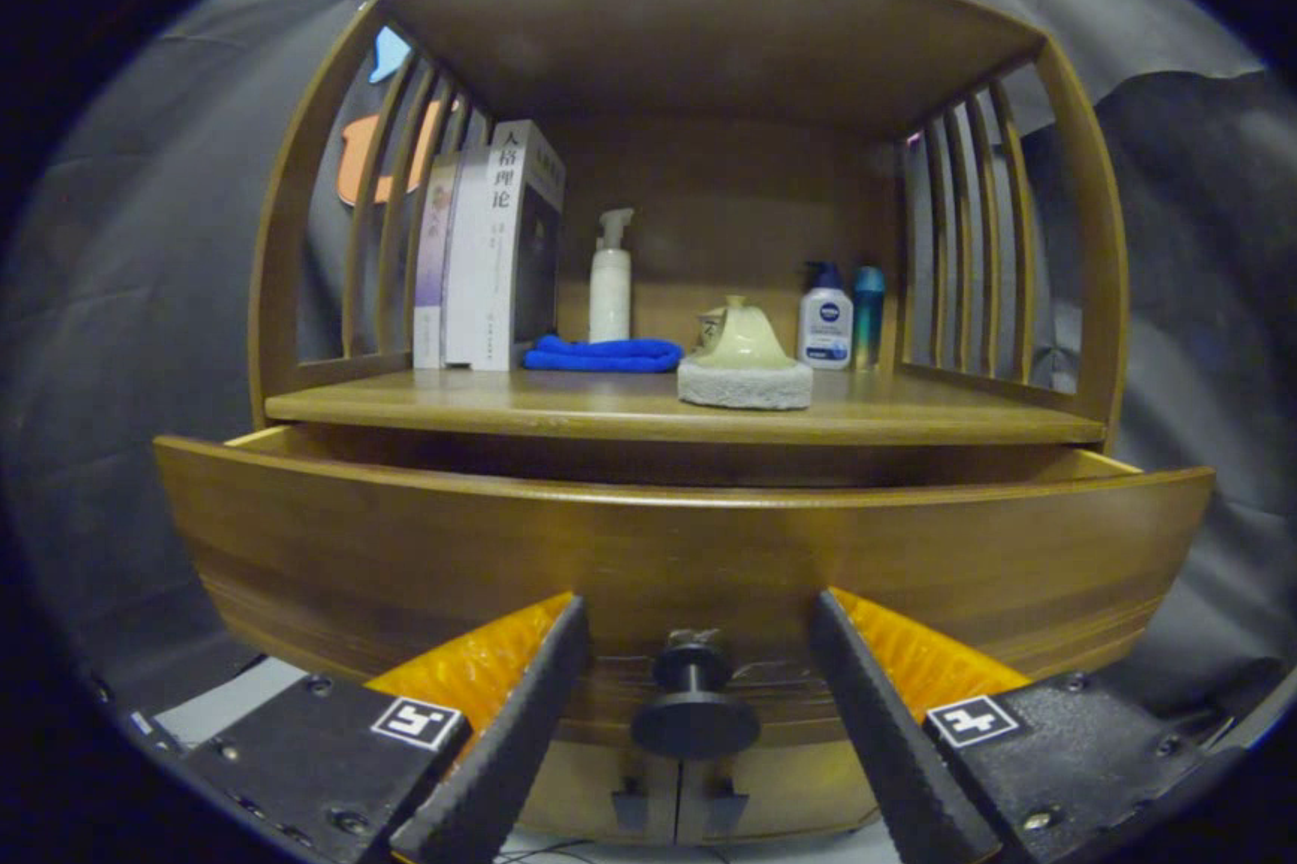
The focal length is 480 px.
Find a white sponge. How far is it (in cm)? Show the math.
Location: (732, 387)
Endpoints: (677, 381), (811, 387)
Apparent size = √((811 - 677)² + (387 - 381)²) = 134 px
Actual size ≈ 6.8 cm
Depth = focal length · actual size / apparent size = 480 · 6.8 / 134 = 24.4 cm
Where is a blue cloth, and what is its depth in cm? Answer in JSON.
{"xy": [640, 355], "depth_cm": 41.7}
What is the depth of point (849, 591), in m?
0.143
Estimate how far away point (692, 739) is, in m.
0.103
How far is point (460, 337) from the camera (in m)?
0.385
